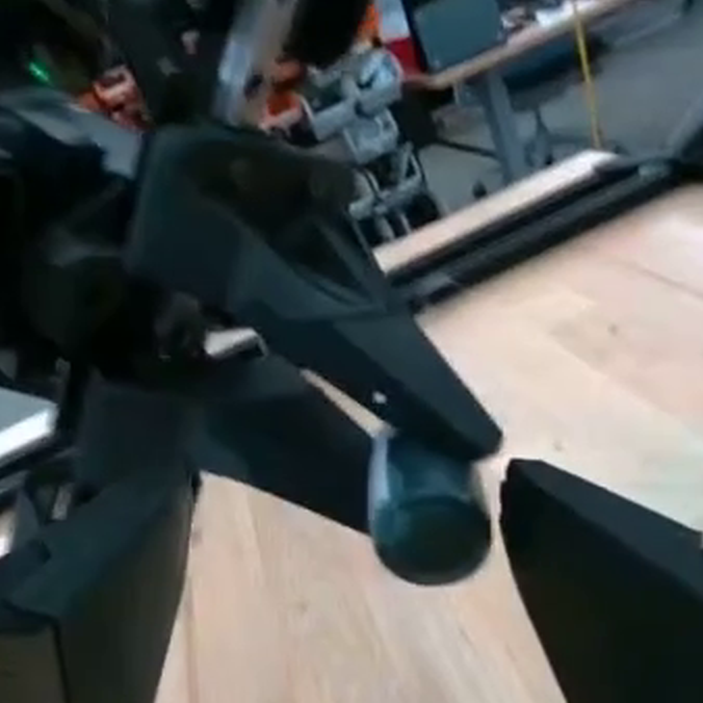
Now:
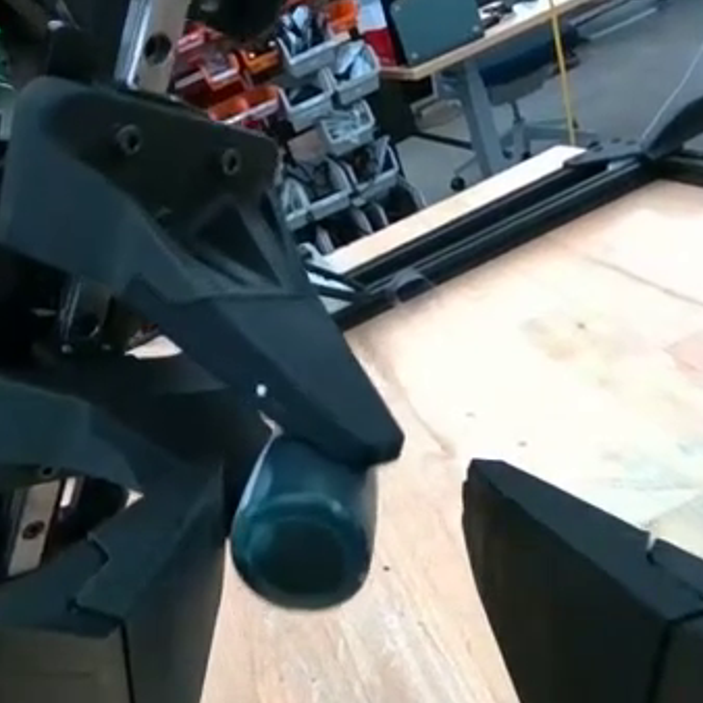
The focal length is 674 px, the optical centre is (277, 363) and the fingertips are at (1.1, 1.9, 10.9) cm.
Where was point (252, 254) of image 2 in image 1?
[341, 272]
